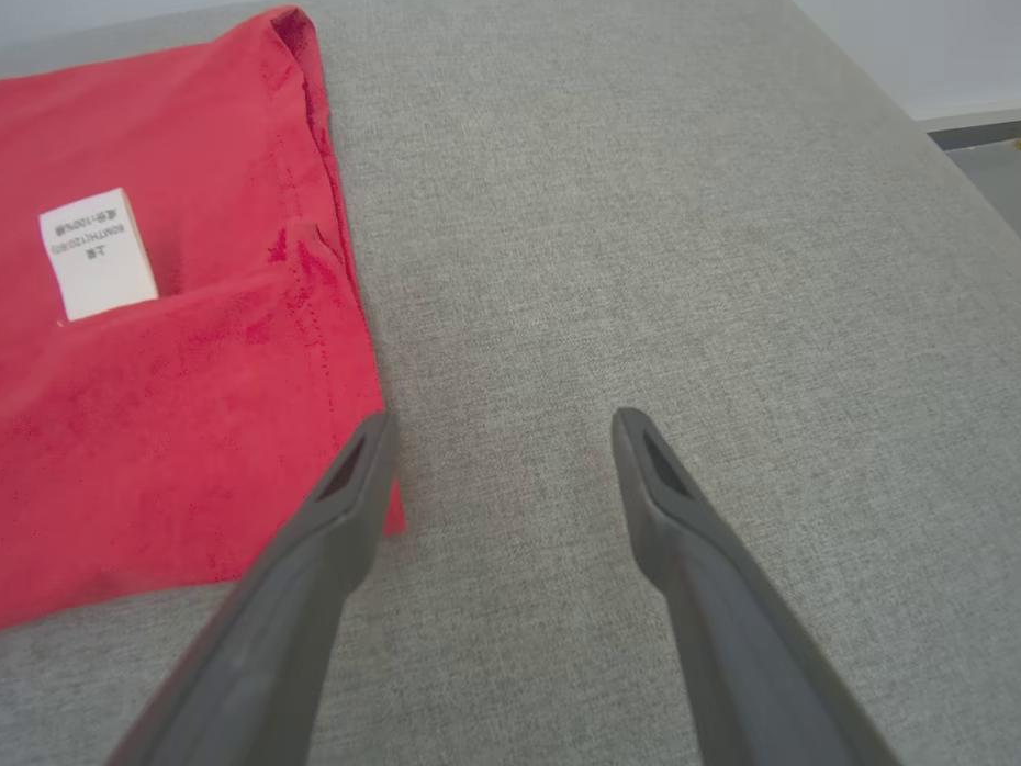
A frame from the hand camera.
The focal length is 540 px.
Suppose the lens faces south horizontally: is the red garment at pixel (76,462) more to the west or east of the image centre?
East
If this photo were flipped top to bottom, which half would the grey cushion at pixel (671,232) appear in, right or left?
Right
